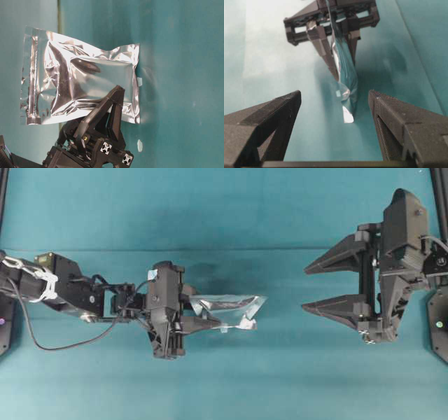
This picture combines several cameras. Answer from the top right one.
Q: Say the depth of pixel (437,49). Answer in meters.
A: Looks like 0.40 m.
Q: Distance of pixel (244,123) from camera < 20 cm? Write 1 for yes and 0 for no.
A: 1
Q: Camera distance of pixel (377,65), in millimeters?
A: The camera is 409 mm from pixel (377,65).
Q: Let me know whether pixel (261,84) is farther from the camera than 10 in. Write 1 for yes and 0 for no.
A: 1
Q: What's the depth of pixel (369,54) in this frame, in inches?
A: Approximately 17 in.
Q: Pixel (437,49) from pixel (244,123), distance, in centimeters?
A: About 39 cm, straight-line.
